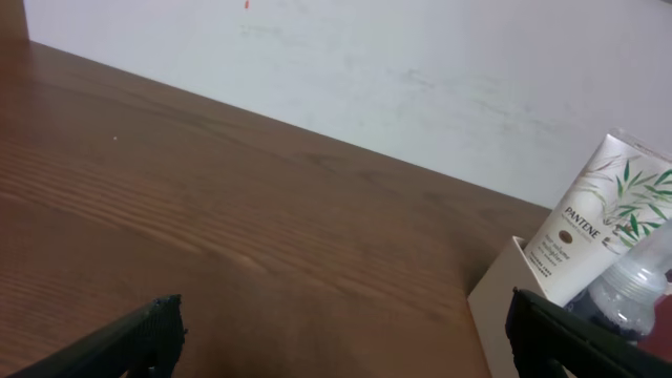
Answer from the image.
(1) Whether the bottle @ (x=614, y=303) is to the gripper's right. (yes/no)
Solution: Yes
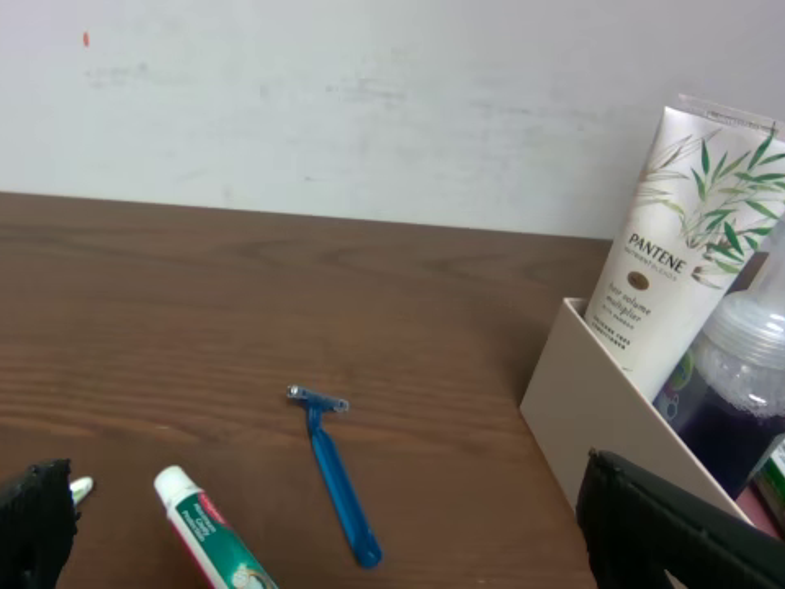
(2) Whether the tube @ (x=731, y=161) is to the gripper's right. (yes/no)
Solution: Yes
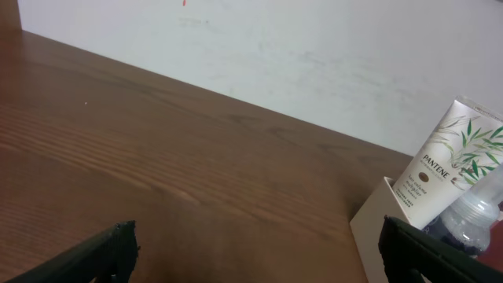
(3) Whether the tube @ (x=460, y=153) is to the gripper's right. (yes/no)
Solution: Yes
